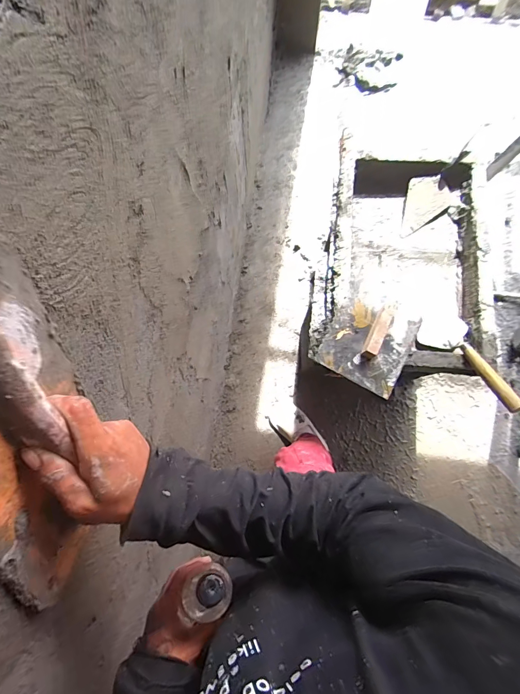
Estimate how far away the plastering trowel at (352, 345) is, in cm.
96.4
